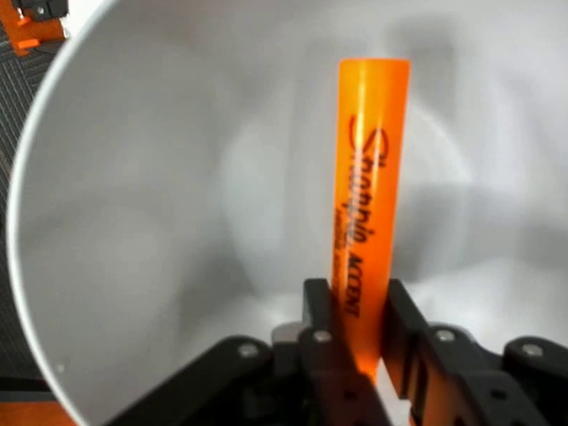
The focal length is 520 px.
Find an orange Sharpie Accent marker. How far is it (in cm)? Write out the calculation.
Location: (370, 205)
Edge pixels: (334, 216), (393, 221)
Size in the image = sqrt((393 - 334)^2 + (221 - 216)^2) = 59 px
Real size ≈ 1.6 cm
Depth = focal length * real size / size in the image = 520 * 1.6 / 59 = 14.1 cm
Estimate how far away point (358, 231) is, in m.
0.141
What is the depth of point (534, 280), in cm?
17.7
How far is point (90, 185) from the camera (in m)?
0.142
